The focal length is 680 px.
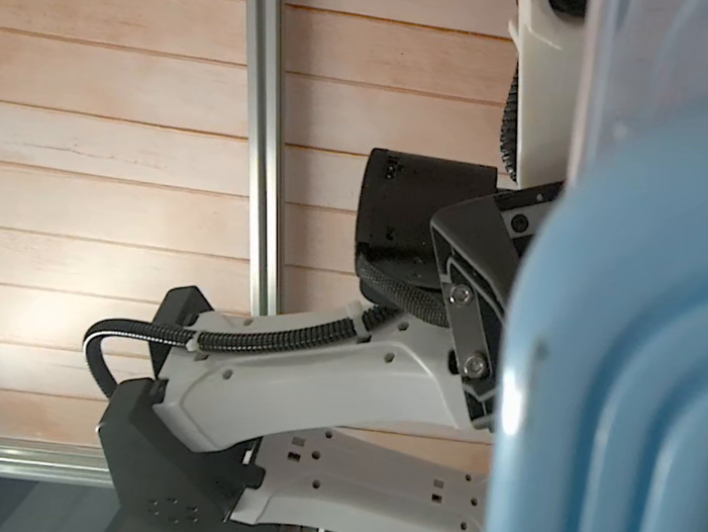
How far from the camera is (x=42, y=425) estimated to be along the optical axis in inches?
38.80

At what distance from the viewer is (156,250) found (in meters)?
0.864

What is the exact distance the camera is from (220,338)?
1.385 ft

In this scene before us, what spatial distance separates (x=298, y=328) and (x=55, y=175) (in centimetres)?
55.3

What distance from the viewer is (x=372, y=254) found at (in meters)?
0.302

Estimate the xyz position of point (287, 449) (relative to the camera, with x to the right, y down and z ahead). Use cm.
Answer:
(-3.8, 11.3, 48.3)

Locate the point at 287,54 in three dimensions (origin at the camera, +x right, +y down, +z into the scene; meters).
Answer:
(-0.061, -0.206, 0.738)

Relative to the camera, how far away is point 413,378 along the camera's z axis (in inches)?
13.91

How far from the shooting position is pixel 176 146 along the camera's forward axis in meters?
0.812

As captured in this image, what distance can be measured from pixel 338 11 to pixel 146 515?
0.464 m

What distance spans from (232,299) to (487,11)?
1.416 ft

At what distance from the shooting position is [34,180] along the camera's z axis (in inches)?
34.11

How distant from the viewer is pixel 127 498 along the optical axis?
0.467 metres

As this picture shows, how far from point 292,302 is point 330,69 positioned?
263mm

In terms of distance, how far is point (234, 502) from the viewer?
0.463 m

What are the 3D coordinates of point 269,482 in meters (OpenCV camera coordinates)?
(-0.047, 0.129, 0.470)
